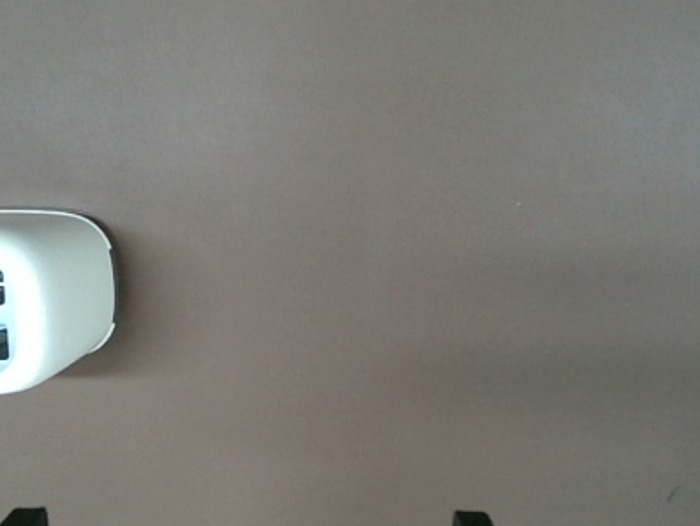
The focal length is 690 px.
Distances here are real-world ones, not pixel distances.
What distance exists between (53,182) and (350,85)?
28.8cm

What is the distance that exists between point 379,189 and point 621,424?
0.318 metres

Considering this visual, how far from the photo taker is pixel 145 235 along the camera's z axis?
62.9 centimetres

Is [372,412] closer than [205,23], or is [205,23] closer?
[205,23]

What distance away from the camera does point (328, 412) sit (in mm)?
653

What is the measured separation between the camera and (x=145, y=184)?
62.3cm

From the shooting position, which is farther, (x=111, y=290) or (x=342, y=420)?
(x=342, y=420)

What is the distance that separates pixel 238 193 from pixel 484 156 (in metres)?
0.223

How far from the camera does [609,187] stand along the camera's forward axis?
2.070 feet

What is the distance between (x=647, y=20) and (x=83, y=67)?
1.630 ft

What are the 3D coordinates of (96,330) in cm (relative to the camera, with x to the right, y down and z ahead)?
(-22.4, 6.0, 58.5)

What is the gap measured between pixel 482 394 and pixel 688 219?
24.1cm

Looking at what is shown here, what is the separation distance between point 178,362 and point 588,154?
42.1cm

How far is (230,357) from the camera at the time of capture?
645mm

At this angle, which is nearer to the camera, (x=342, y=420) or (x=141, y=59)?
(x=141, y=59)

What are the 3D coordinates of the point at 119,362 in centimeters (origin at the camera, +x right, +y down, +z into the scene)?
(-22.4, 9.7, 64.4)

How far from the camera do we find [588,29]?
61.4cm

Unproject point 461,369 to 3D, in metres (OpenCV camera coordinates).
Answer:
(0.103, 0.101, 0.649)

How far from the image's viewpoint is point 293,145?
62.1 cm

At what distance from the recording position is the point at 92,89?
2.008 feet

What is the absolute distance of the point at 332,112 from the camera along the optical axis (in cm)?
61.8
